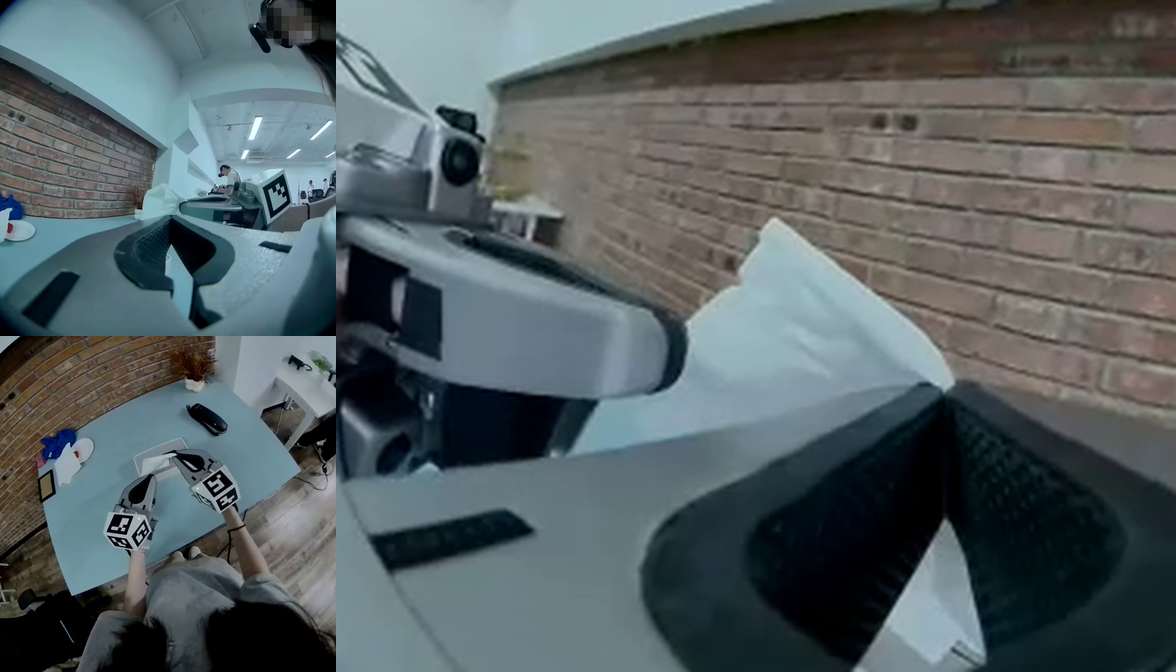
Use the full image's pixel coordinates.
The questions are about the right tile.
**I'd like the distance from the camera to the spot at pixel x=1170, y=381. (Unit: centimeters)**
Looking through the camera, the spot at pixel x=1170, y=381 is about 48.8 cm away.

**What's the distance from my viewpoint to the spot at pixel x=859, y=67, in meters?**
From where the picture was taken, the spot at pixel x=859, y=67 is about 0.832 m away.

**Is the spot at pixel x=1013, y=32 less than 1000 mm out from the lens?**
yes

